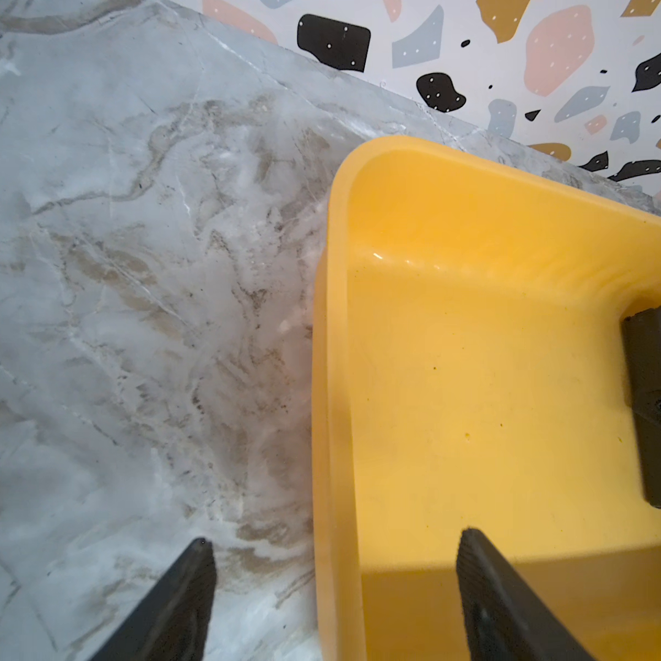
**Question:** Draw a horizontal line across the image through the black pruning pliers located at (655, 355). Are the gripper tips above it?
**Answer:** no

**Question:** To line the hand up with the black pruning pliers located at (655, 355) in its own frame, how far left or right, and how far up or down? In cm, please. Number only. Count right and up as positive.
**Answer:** 22.9, -3.6

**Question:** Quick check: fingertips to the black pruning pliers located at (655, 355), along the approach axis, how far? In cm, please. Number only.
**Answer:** 16.6

